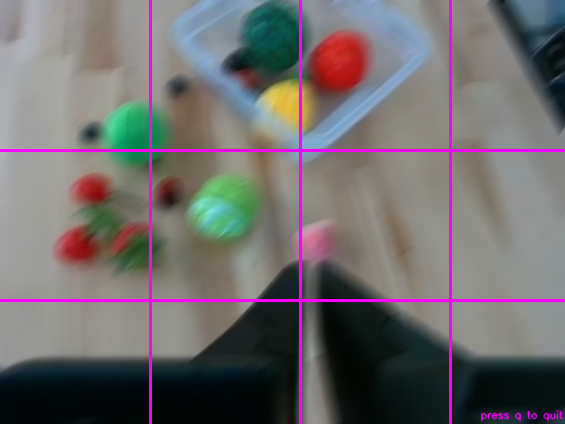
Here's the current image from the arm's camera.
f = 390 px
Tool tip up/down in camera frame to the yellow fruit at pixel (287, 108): Up.
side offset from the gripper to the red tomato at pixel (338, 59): Right: 1.6 in.
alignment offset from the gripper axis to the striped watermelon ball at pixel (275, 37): Left: 0.7 in, then up: 3.5 in.
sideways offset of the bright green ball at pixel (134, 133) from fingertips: Left: 4.9 in.
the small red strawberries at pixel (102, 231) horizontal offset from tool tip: Left: 6.0 in.
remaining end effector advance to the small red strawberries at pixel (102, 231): 7.3 in.
